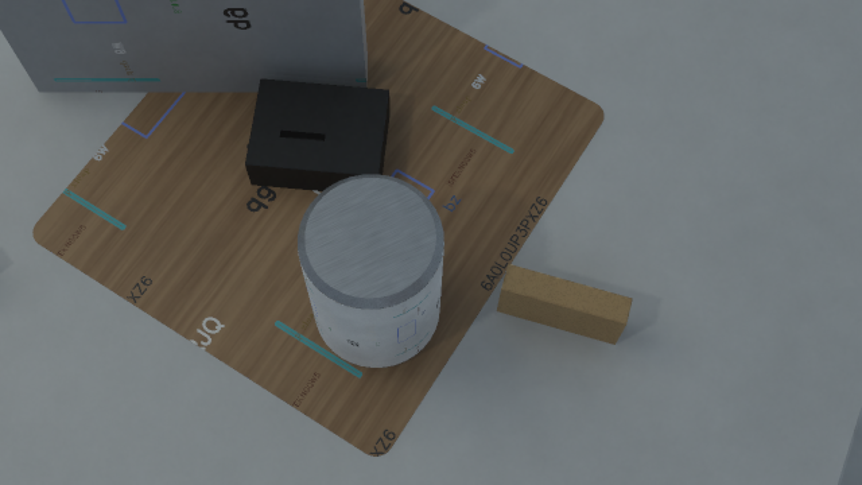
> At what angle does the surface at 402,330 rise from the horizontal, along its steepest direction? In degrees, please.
~90 deg.
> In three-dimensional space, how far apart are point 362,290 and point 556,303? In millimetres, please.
~129 mm.
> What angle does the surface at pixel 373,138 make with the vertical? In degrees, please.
~90 deg.
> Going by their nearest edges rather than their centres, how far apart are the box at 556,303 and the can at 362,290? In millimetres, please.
~34 mm.
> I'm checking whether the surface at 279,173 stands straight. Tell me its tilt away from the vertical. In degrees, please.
~2 deg.
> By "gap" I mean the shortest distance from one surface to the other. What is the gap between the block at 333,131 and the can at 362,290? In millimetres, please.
~38 mm.
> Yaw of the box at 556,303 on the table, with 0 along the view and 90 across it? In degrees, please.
~75 deg.
